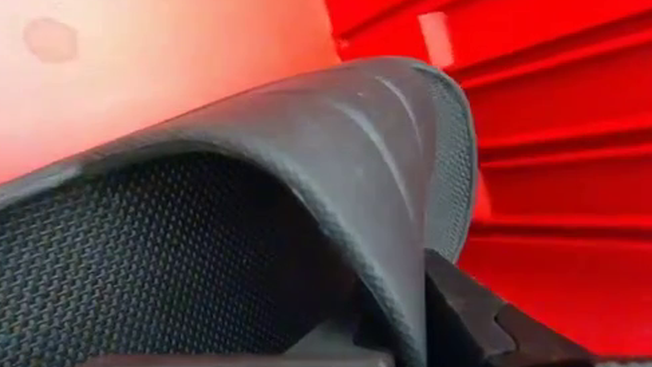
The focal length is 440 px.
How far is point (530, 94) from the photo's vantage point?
13.7 centimetres

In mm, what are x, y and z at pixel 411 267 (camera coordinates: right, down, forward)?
(15, 15, 74)

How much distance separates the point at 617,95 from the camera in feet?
0.382

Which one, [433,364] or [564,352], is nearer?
[564,352]

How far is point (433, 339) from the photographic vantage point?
80mm

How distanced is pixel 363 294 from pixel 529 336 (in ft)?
0.092

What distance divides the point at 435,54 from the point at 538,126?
0.046 metres

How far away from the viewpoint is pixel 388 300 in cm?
6.3

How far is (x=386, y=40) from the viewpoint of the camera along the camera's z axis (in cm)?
17.7

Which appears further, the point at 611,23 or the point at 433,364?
the point at 611,23

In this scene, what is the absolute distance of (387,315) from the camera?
6.5 centimetres

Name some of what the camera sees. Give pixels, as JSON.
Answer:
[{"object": "black slide", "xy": [202, 228]}]

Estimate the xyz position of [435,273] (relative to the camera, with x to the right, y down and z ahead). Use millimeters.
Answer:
(22, 18, 85)

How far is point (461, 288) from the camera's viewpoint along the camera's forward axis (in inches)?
3.03

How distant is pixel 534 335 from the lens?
59mm
